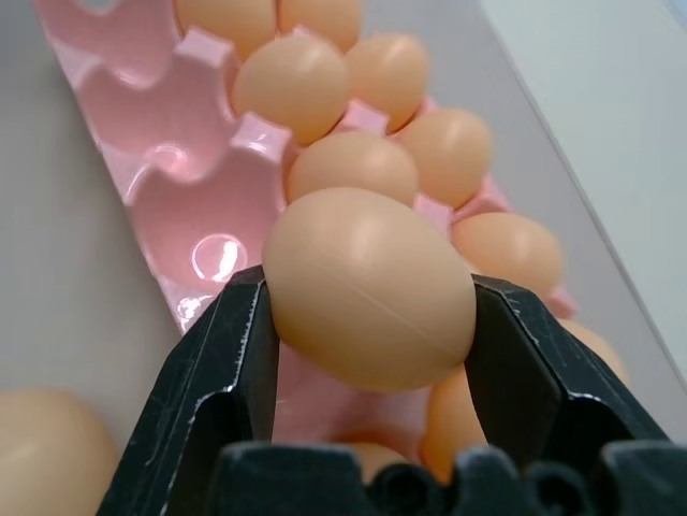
Operator: How far from the spot at <449, 214> is the held egg @ <370, 288>?
Robot: 9.5cm
Operator: Which is at a greater distance from the camera, the spot at <449, 214> or the spot at <357, 341>?
Robot: the spot at <449, 214>
Operator: How far is the held egg @ <370, 288> from where the picture was taken?
Robot: 7.8cm
Operator: What's the spatial distance between the spot at <115, 109> and the spot at <557, 280>?
Robot: 17.0cm
Operator: Determine whether the spot at <419, 313> is located at a distance greater than 10cm from the camera.
Robot: nope
